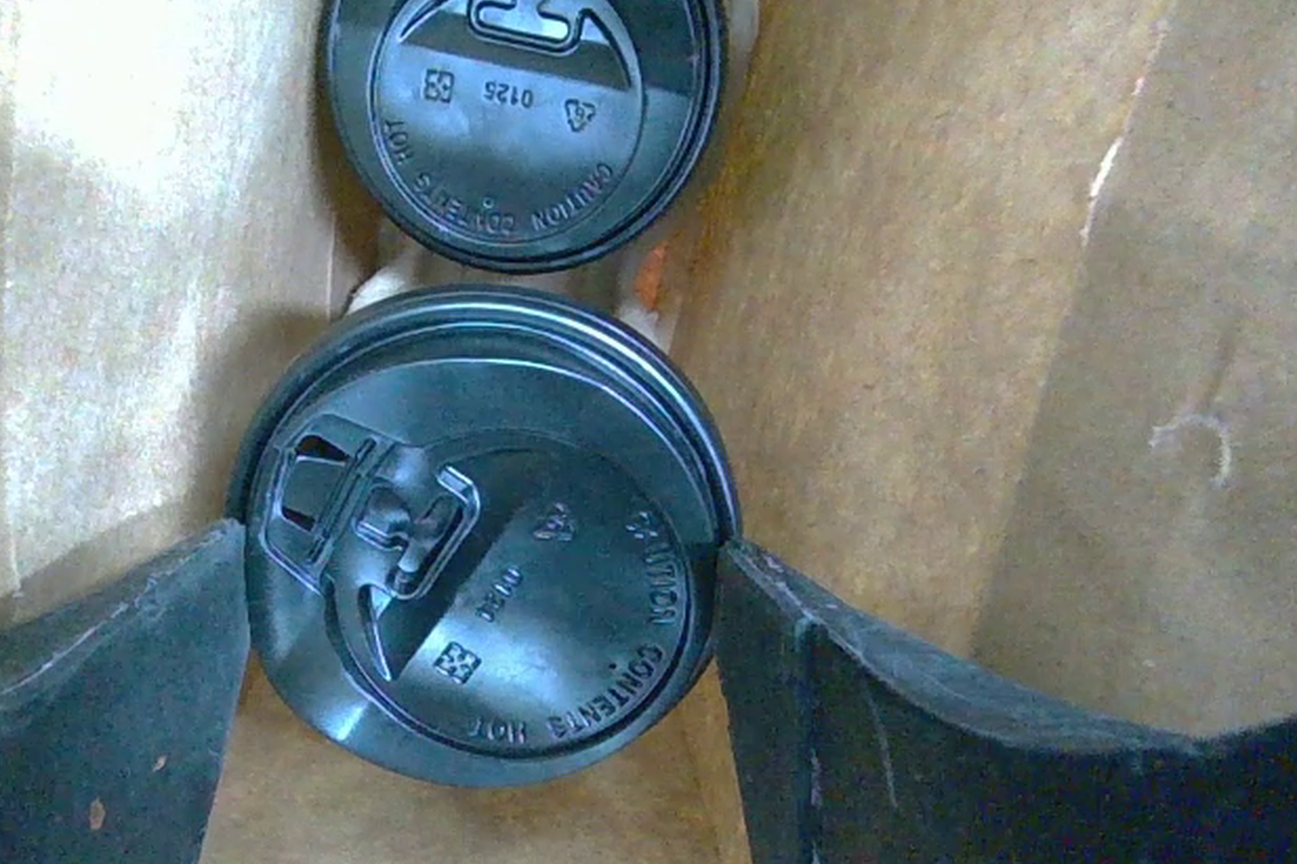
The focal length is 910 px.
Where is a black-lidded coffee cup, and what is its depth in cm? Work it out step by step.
Location: (486, 537)
Edges: (487, 291), (487, 785)
Size in the image = 785 - 291 = 494 px
Physical size ~ 8.2 cm
Distance from the camera = focal length * physical size / size in the image = 910 * 8.2 / 494 = 15.1 cm
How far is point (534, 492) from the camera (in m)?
0.140
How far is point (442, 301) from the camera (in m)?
0.139
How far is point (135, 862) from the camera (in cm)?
10.2
